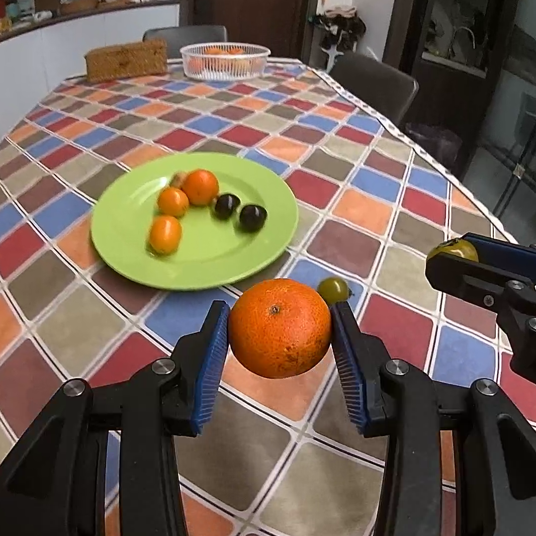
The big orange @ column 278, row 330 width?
It's about 0.038 m across.
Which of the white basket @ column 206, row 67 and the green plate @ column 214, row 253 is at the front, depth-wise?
The nearer one is the green plate.
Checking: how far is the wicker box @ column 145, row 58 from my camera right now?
Depth: 0.741 m.
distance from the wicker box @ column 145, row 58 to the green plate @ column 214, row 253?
It comes to 0.770 m.
